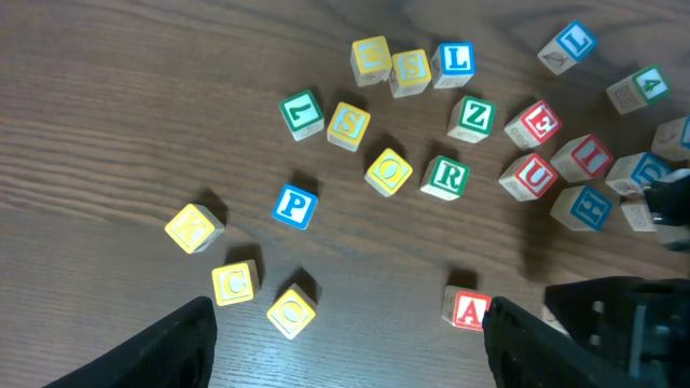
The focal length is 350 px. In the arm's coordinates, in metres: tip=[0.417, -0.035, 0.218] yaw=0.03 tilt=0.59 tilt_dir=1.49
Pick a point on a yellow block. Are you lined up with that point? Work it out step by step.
Yellow block: pixel (411, 64)
Spot straight below the gripper: (327, 263)
Gap right in the picture ~ 0.071 m
Gap up in the picture ~ 0.176 m
Picture right, in the arm's axes = (cos(yaw), sin(yaw)) = (cos(0.03), sin(0.03)) = (1.000, 0.030)
Picture up, in the arm's axes = (-sin(yaw), cos(yaw)) = (-0.030, 1.000)
Move = gap right * picture right + gap up * picture up = 0.071 * (1.000, 0.030) + 0.176 * (-0.030, 1.000) = (0.066, 0.178) m
New position = tip + move = (0.417, -0.035) + (0.066, 0.178) = (0.483, 0.143) m
Length of the move = sqrt(0.066**2 + 0.178**2) = 0.190 m
Lined up (within 0.02 m)? 0.190 >= 0.02, so no
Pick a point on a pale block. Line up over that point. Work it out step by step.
Pale block: pixel (580, 161)
Spot straight below the gripper: (327, 263)
Gap right in the picture ~ 0.223 m
Gap up in the picture ~ 0.090 m
Picture right, in the arm's axes = (cos(yaw), sin(yaw)) = (cos(0.03), sin(0.03)) = (1.000, 0.030)
Picture up, in the arm's axes = (-sin(yaw), cos(yaw)) = (-0.030, 1.000)
Move = gap right * picture right + gap up * picture up = 0.223 * (1.000, 0.030) + 0.090 * (-0.030, 1.000) = (0.220, 0.097) m
New position = tip + move = (0.417, -0.035) + (0.220, 0.097) = (0.637, 0.062) m
Length of the move = sqrt(0.220**2 + 0.097**2) = 0.240 m
Lined up before moving (within 0.02 m)? 0.240 >= 0.02, so no
